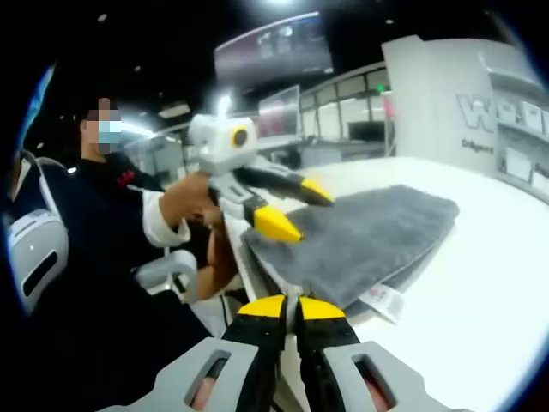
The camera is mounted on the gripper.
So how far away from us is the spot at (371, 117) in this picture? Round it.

I'd say 3.21 meters.

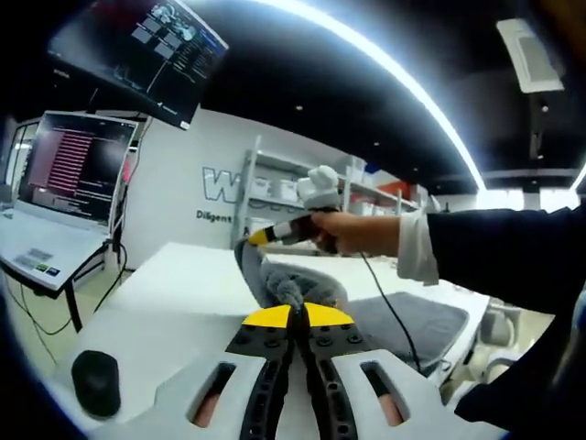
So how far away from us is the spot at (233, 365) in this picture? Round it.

I'd say 0.05 meters.

